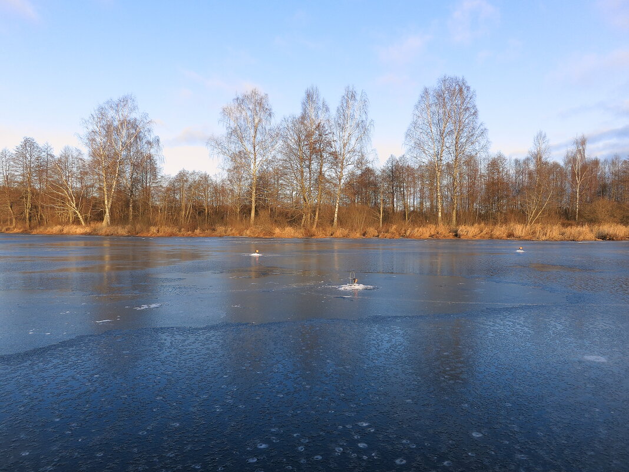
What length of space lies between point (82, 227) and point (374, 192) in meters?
37.9

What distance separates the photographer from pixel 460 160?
31984mm

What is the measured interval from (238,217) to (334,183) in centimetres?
828

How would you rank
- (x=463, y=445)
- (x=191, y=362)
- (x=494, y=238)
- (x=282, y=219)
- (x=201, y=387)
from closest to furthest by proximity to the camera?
(x=463, y=445)
(x=201, y=387)
(x=191, y=362)
(x=494, y=238)
(x=282, y=219)

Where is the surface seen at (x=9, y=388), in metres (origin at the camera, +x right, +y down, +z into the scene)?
(-2.17, 1.09, 2.96)

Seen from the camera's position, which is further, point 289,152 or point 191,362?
point 289,152

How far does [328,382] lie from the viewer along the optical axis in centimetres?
310

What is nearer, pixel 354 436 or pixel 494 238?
pixel 354 436

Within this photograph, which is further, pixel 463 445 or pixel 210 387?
pixel 210 387

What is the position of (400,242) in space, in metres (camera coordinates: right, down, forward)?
(4.90, 0.37, 23.58)

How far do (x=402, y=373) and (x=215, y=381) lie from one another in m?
1.44

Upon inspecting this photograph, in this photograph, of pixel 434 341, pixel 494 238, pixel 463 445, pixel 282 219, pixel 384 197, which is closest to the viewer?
pixel 463 445

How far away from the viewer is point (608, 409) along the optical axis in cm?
264

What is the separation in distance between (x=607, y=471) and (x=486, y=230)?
93.7 feet

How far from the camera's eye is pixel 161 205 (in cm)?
5203

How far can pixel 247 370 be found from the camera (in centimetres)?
333

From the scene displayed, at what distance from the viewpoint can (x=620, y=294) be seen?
6.88 metres

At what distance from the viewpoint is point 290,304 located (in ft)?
19.9

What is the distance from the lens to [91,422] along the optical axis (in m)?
2.47

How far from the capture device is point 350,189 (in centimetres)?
3366

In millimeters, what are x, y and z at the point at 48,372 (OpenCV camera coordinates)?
(-2108, 1078, 3289)

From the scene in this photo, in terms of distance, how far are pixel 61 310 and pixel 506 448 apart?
5.65 m

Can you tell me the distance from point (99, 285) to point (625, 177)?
64.6 meters
